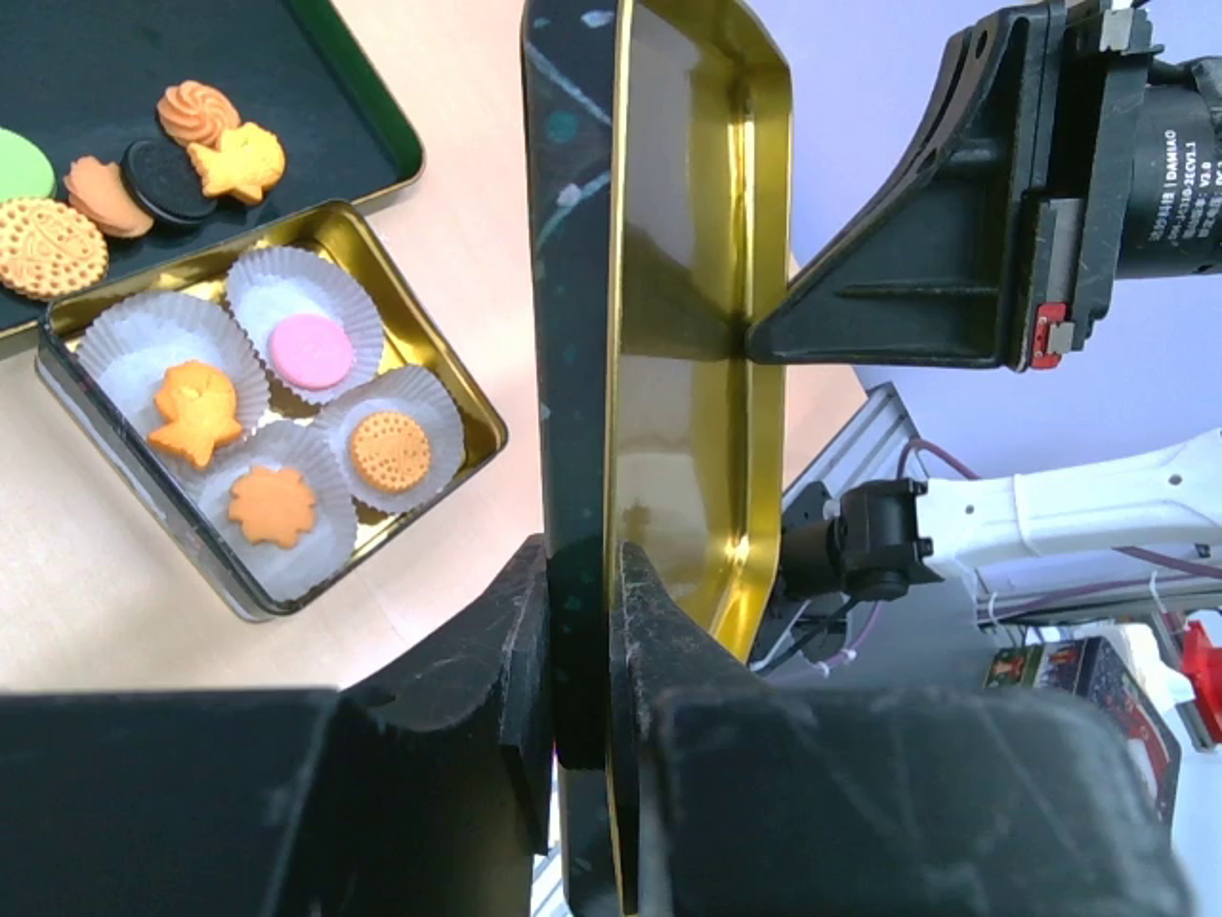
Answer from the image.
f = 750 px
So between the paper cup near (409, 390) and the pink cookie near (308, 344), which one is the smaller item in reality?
pink cookie
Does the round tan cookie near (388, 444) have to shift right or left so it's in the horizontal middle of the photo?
right
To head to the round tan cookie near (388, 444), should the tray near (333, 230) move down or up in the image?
down
